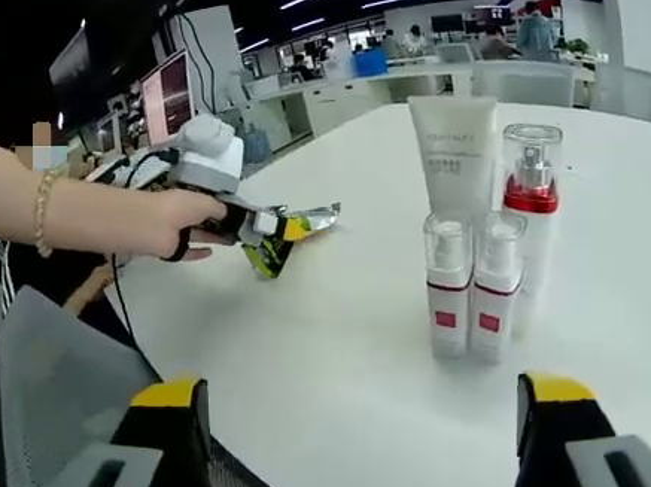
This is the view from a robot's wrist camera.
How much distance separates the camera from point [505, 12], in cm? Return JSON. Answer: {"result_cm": 303.9}
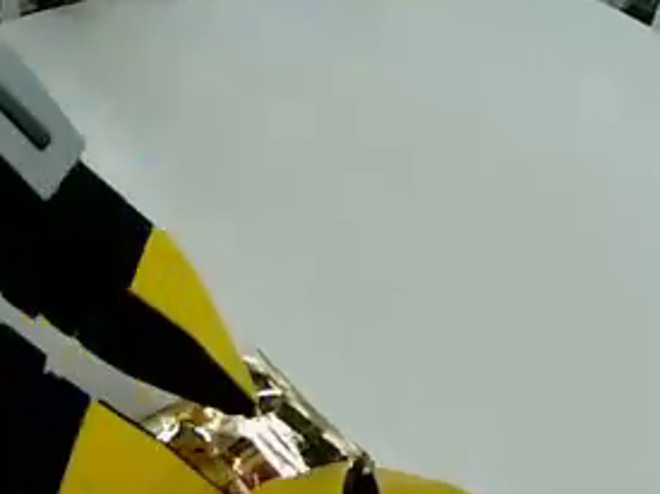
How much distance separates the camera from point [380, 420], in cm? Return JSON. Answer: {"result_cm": 13.6}
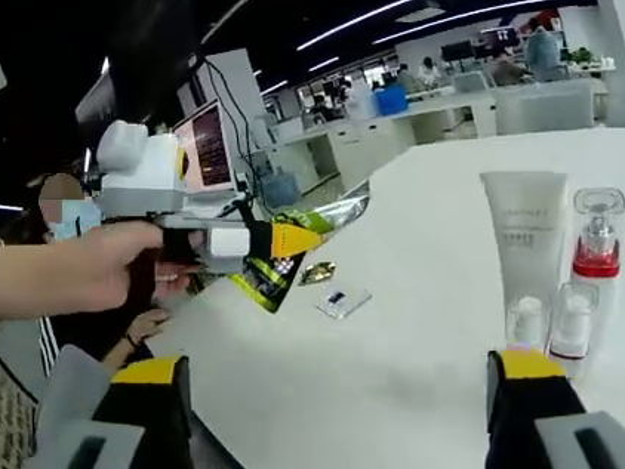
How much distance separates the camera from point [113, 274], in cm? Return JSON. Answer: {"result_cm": 20.9}
